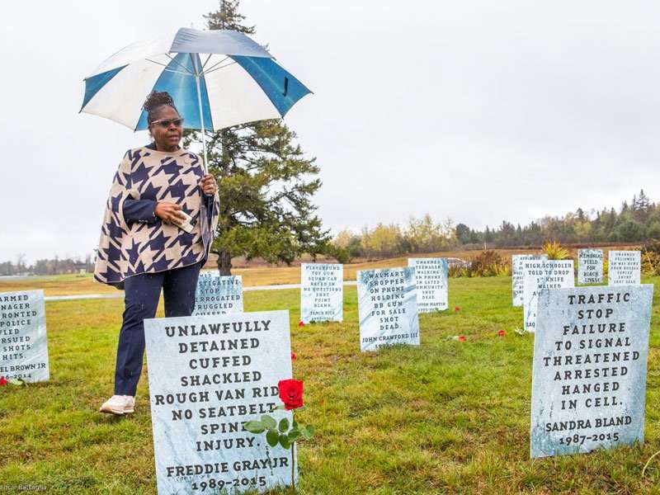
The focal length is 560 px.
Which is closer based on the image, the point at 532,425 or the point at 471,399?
the point at 532,425

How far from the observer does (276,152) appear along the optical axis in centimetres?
2593

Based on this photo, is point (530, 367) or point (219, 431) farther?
point (530, 367)

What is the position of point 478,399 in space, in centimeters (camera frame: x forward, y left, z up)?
(411, -110, -113)

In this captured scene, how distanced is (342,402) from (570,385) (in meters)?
1.76

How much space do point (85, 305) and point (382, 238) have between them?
32.7 metres

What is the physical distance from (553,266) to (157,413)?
20.3 ft

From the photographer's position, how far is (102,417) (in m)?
4.06

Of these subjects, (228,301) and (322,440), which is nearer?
(322,440)

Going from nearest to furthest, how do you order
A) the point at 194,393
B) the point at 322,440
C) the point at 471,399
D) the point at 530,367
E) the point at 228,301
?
the point at 194,393, the point at 322,440, the point at 471,399, the point at 530,367, the point at 228,301

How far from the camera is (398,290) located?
6.62 meters

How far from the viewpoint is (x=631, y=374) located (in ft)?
9.97

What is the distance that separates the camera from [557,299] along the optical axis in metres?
2.90

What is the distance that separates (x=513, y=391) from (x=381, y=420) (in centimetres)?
124

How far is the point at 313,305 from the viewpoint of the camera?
371 inches

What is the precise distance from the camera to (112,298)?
2106 cm

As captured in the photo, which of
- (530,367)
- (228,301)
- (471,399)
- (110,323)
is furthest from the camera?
(110,323)

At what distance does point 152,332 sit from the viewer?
2559 millimetres

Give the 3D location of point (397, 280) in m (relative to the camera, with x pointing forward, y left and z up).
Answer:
(6.59, -0.80, -0.40)

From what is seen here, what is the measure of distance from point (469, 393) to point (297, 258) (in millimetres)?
22222

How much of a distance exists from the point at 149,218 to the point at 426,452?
2.20 metres

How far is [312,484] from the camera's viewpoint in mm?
2687

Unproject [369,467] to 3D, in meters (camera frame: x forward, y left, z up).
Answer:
(2.91, -0.21, -1.15)
